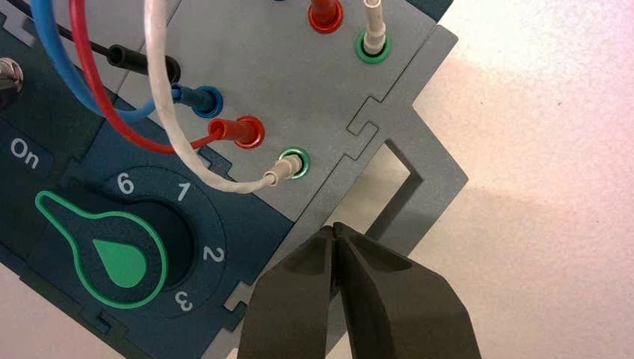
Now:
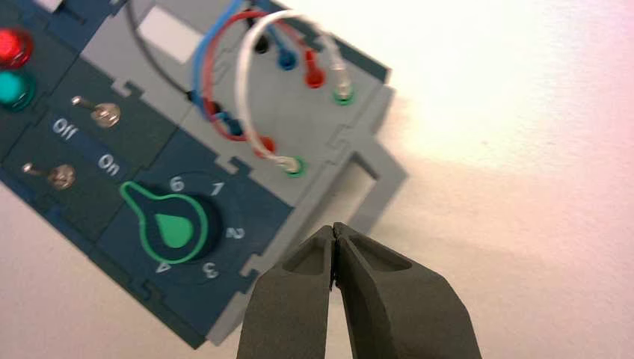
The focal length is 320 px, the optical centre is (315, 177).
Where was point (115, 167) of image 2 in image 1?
[33, 158]
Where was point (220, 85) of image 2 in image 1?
[173, 27]
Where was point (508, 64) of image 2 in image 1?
out of view
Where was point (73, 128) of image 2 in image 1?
out of view
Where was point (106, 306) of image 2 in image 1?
hidden
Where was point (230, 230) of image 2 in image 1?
[206, 250]
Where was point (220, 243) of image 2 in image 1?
[194, 266]
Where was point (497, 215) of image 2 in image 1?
[559, 201]
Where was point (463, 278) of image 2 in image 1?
[505, 276]
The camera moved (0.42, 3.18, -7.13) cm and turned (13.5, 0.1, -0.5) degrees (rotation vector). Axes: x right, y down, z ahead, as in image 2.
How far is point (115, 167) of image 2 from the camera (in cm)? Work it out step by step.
Same point in image 1: (33, 158)
Lens distortion: small
Without the rotation = (33, 158) rotated by (-13.5, -0.1, 0.5) degrees = (28, 232)
Disparity in x = 28 - 115 = -87 px
Pixels from centre = 28 - 315 = -287 px
Depth = (focal length * move right - pixels from centre * move ahead) / disparity = (320 * 0.42 - (-287) * (-7.13)) / (-87) = (134.4 - 2046.31) / (-87) = -1911.91 / (-87) = 22.0 cm
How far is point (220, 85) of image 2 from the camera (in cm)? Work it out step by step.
Same point in image 1: (173, 27)
Lens distortion: small
Without the rotation = (173, 27) rotated by (-13.5, -0.1, 0.5) degrees = (184, 110)
Disparity in x = 184 - 220 = -36 px
Pixels from centre = 184 - 315 = -131 px
Depth = (focal length * move right - pixels from centre * move ahead) / disparity = (320 * 0.42 - (-131) * (-7.13)) / (-36) = (134.4 - 934.03) / (-36) = -799.63 / (-36) = 22.2 cm
